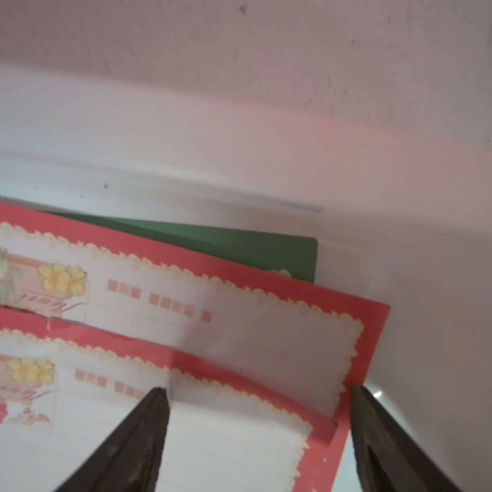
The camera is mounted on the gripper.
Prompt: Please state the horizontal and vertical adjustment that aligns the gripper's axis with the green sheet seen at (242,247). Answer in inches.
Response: Left 0.3 inches and up 1.7 inches.

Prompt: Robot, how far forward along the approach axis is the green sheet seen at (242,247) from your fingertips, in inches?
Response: 0.9 inches.

